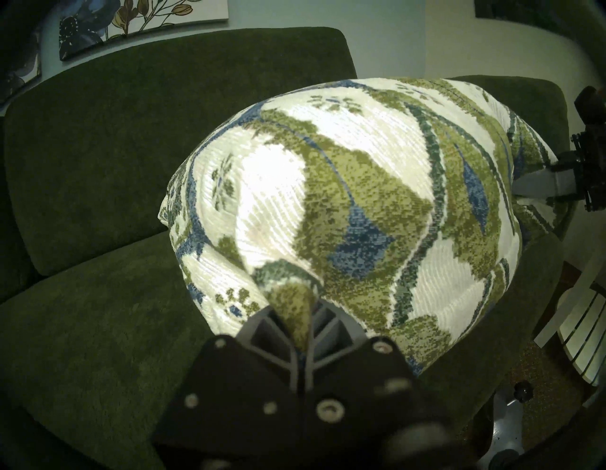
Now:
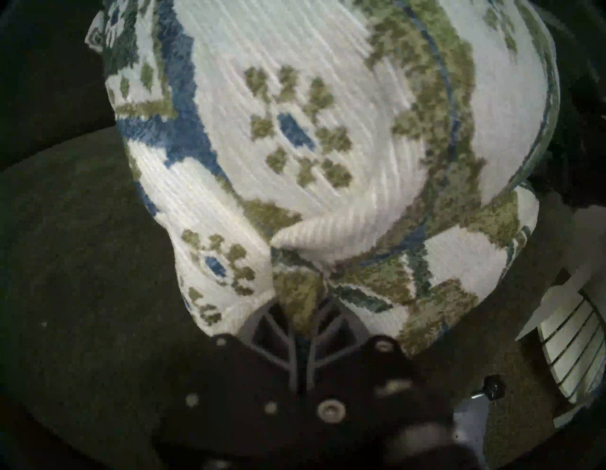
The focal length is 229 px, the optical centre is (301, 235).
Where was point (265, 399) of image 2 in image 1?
on the gripper
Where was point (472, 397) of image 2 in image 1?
[507, 404]
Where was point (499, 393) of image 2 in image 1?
[528, 396]
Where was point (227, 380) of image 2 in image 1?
on the gripper
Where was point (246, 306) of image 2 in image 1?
hidden
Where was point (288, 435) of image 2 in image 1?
on the gripper
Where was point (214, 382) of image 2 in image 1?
on the gripper
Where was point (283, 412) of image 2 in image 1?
on the gripper
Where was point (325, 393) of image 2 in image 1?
on the gripper
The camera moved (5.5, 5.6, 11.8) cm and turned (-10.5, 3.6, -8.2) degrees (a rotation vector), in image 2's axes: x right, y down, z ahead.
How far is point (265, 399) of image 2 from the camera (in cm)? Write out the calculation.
Match in image 1: it moves with the camera, so can't triangulate
Estimated depth ≈ 5.6 cm
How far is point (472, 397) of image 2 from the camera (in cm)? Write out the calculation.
Match in image 1: (507, 404)
Lens distortion: too large to triangulate
Estimated depth ≈ 43.2 cm
